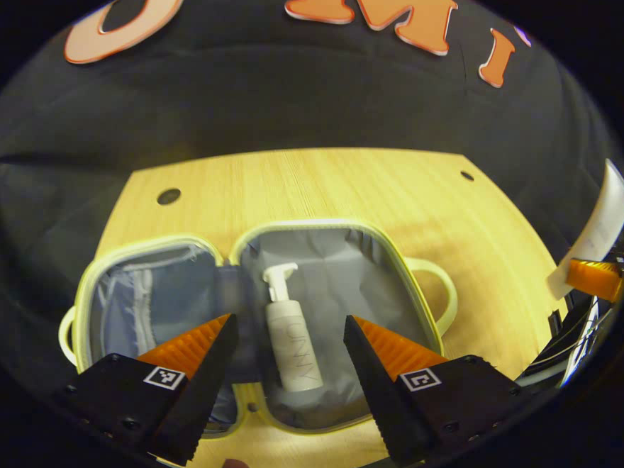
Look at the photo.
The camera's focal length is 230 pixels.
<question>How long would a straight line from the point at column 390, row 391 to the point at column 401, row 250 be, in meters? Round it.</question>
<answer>about 0.36 meters</answer>
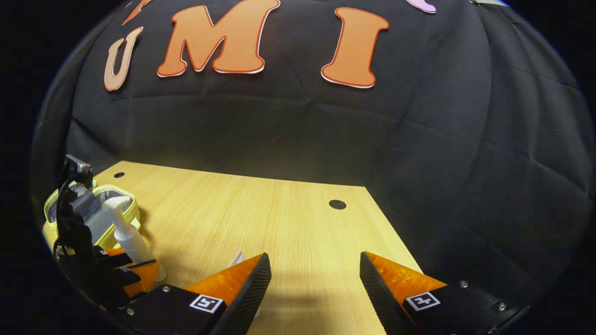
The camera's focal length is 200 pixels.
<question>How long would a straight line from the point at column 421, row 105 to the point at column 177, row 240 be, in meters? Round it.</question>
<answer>about 0.81 meters</answer>
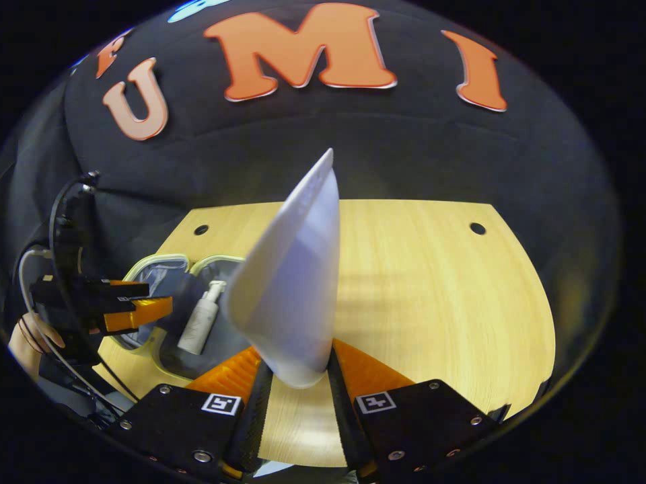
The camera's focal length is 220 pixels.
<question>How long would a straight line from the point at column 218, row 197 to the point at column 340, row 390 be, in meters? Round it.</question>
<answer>about 0.68 meters</answer>
